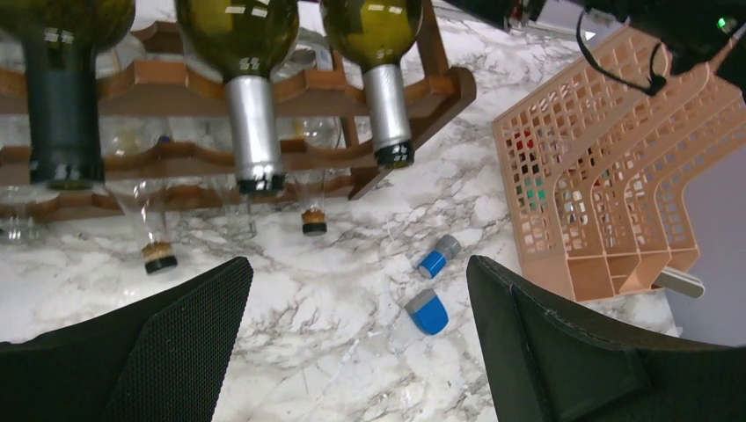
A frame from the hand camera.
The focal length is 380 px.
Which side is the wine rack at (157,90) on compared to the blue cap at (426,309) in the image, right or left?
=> left
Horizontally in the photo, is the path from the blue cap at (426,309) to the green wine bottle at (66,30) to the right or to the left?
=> left
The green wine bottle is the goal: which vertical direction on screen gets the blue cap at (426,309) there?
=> up
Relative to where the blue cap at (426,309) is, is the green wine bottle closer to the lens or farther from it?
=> closer
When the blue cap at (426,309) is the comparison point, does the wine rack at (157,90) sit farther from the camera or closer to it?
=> closer
